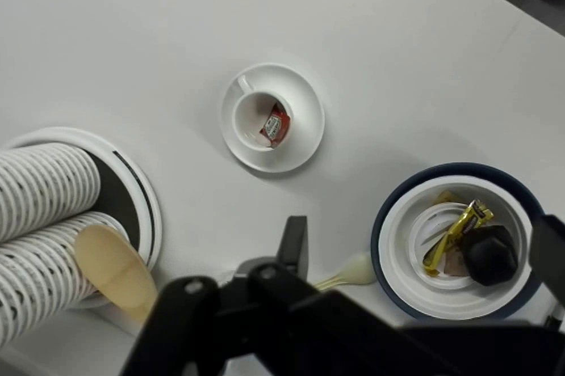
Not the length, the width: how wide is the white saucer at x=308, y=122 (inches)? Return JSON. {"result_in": 4.6}
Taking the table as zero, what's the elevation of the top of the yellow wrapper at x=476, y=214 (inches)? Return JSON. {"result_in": 2.0}
